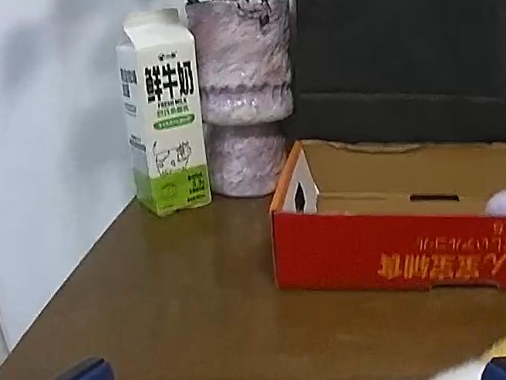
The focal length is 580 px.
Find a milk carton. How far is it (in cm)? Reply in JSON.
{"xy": [156, 59], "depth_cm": 60.3}
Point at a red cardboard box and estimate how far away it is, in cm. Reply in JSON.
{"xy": [359, 216], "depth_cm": 45.5}
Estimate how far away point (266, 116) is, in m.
0.66
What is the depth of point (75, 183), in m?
0.84
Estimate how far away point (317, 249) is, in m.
0.47
